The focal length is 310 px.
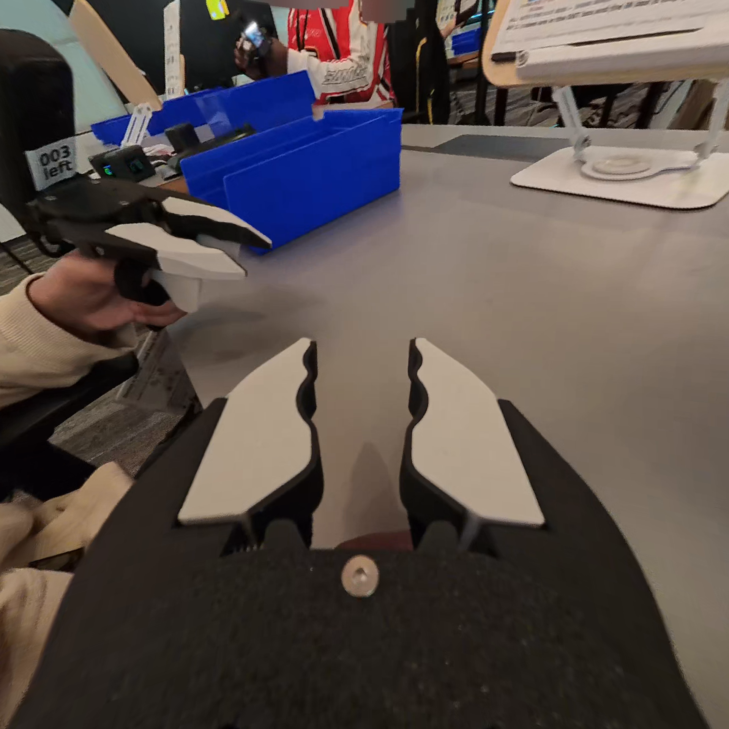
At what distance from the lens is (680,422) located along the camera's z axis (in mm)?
174

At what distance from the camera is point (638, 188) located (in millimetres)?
357

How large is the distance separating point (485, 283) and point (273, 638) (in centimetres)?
30.7

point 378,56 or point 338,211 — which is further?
point 378,56

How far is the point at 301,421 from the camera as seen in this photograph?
0.08 m

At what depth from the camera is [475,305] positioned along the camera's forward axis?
27.6 centimetres

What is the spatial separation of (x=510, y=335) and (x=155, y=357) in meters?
0.72

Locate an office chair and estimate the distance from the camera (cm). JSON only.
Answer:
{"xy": [59, 394], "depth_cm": 34.3}

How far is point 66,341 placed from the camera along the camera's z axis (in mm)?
278

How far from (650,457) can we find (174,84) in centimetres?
259.0

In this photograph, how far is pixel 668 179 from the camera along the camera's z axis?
36.1cm

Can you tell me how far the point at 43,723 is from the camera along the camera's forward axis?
3.8 centimetres

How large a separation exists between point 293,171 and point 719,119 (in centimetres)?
44.8

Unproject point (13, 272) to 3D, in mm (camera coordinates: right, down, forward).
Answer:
(-3400, -897, 2966)

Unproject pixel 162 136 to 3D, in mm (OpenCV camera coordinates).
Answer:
(-698, -787, 1058)

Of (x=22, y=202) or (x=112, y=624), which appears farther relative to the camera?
(x=22, y=202)

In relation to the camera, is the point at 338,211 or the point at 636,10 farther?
the point at 338,211

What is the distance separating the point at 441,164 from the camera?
0.56 metres
